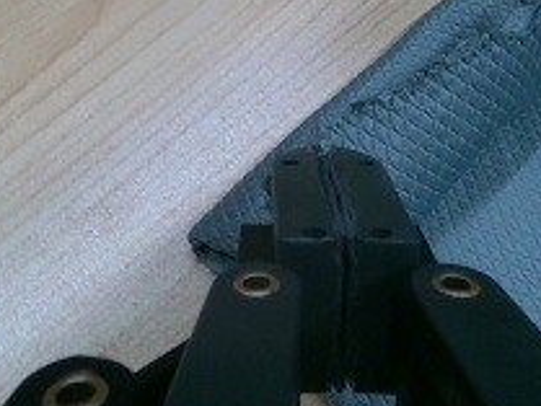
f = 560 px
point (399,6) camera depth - 160 millimeters.
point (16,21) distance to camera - 145 millimeters.
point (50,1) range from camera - 149 millimeters.
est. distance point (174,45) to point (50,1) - 37 millimeters.
